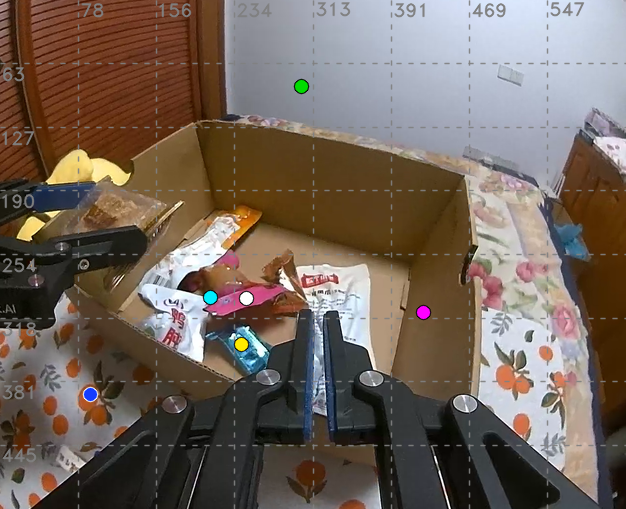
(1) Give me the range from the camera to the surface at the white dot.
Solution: 22.9 centimetres.
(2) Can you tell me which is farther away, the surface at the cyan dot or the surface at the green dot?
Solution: The surface at the green dot.
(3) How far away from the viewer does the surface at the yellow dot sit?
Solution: 23.2 centimetres.
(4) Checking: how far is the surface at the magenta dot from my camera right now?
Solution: 23.1 centimetres.
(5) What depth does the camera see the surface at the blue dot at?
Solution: 19.6 centimetres.
